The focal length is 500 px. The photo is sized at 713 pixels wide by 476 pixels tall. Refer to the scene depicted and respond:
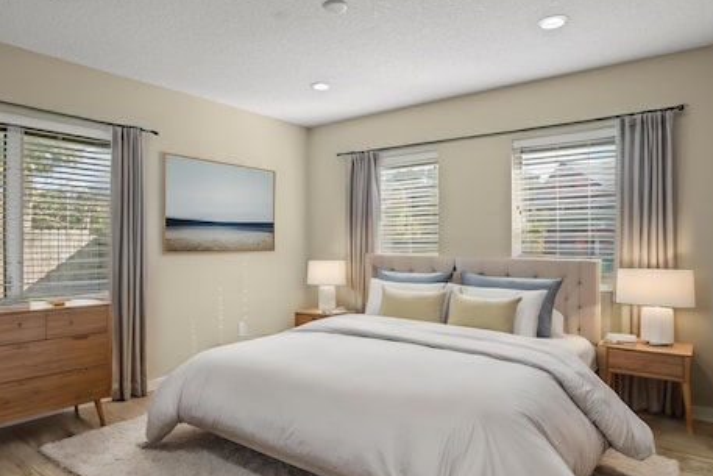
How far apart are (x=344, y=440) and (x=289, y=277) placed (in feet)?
11.5

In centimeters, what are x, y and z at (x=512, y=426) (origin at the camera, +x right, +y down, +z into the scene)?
(59, 73, 199)

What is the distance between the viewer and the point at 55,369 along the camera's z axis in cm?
311

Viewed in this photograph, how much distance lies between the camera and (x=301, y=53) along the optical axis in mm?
3657

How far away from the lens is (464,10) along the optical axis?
309 cm

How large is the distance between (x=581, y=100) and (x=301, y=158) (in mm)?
2909

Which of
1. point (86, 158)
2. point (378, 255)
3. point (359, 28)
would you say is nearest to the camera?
point (359, 28)

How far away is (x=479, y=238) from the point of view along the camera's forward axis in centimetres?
472

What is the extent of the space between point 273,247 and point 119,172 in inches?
74.5

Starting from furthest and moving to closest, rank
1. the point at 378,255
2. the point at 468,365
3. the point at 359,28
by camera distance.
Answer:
1. the point at 378,255
2. the point at 359,28
3. the point at 468,365

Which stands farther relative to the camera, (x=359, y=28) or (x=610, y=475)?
(x=359, y=28)

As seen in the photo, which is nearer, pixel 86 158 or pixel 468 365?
pixel 468 365

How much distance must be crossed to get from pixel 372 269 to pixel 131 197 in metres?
2.38

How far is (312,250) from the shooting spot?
5.85 m

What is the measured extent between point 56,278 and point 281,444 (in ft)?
7.85

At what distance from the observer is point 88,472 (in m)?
2.60

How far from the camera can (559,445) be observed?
7.12 feet

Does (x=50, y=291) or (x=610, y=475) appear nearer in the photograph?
(x=610, y=475)

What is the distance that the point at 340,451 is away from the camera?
221 centimetres

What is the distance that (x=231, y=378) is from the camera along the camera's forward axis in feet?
8.86

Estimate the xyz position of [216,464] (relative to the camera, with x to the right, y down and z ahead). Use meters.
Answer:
(-0.79, 1.27, 2.74)

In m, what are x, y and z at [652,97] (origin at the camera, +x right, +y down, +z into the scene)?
(2.16, -1.03, 3.96)

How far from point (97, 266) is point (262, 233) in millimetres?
1774
